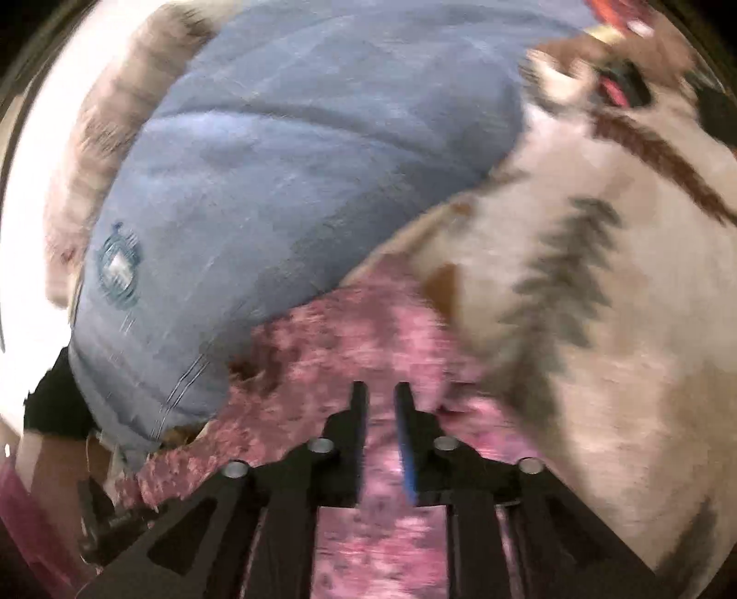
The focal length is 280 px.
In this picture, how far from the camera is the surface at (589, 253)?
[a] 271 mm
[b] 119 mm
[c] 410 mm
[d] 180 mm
b
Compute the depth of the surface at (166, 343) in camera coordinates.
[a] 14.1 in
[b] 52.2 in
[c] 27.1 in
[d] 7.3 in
a
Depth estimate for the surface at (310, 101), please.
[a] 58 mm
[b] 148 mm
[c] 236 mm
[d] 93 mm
c
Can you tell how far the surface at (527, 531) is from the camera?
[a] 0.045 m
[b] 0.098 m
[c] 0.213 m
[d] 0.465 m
a
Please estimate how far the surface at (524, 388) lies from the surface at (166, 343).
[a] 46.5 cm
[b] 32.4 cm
a
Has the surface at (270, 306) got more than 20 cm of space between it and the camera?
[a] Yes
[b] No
a
